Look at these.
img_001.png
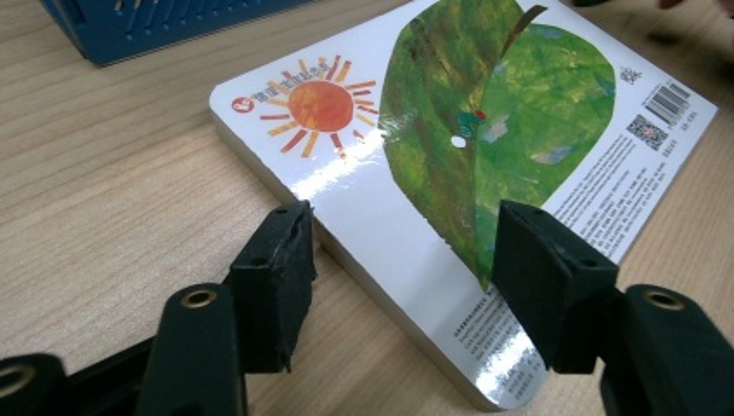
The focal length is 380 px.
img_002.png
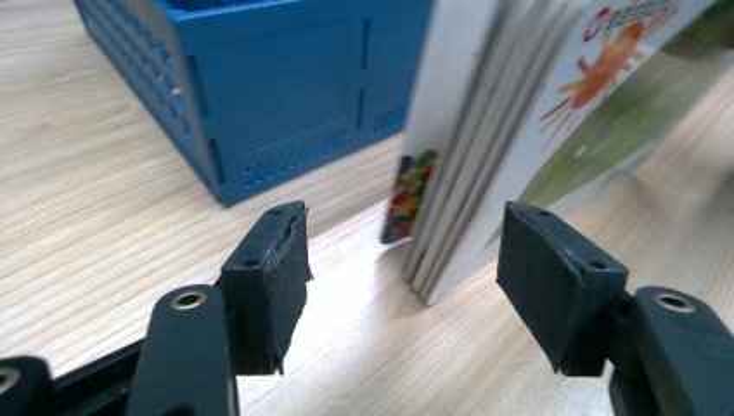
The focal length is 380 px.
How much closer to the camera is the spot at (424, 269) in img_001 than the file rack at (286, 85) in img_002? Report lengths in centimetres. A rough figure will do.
7 cm
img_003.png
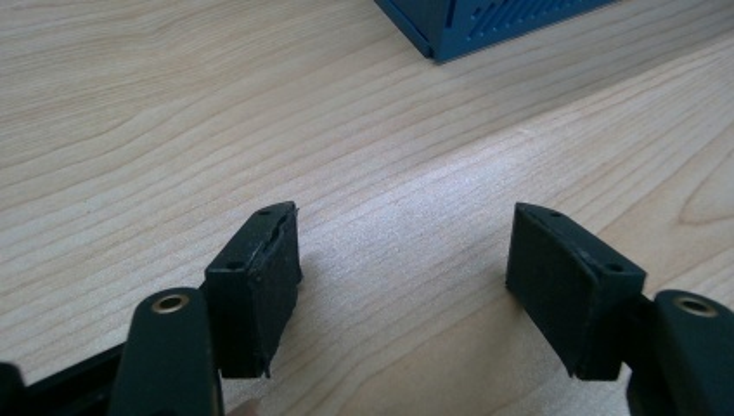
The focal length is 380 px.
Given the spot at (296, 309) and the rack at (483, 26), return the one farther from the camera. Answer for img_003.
The rack at (483, 26)
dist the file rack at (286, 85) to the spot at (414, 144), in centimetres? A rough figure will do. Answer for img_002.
7 cm
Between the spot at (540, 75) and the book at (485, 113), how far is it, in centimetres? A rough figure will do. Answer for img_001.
4 cm
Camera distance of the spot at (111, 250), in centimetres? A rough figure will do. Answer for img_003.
11 cm
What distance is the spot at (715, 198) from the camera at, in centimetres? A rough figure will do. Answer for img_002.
23 cm
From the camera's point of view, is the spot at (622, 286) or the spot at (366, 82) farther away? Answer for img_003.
The spot at (366, 82)
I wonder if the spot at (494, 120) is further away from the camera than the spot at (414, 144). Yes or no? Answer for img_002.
No
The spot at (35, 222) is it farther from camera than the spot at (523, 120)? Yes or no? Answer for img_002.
Yes
